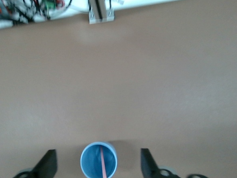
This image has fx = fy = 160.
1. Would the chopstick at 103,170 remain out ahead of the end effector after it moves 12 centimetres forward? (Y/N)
Y.
